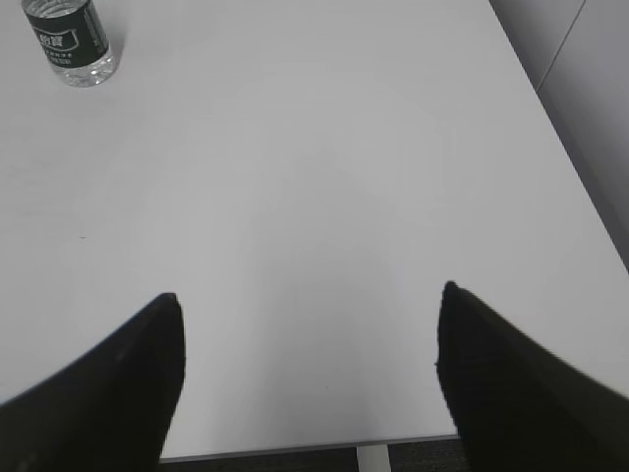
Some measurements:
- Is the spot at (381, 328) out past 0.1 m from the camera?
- Yes.
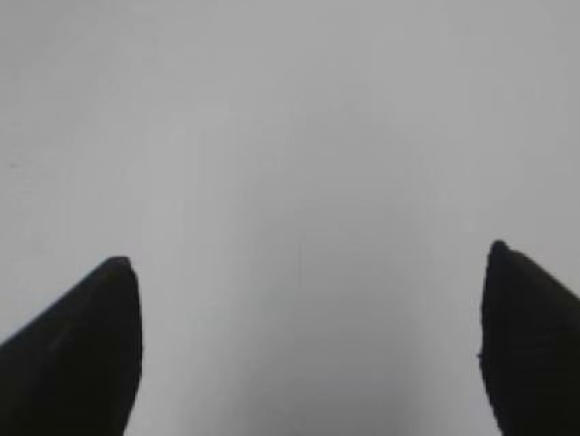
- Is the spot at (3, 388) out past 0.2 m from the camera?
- No.
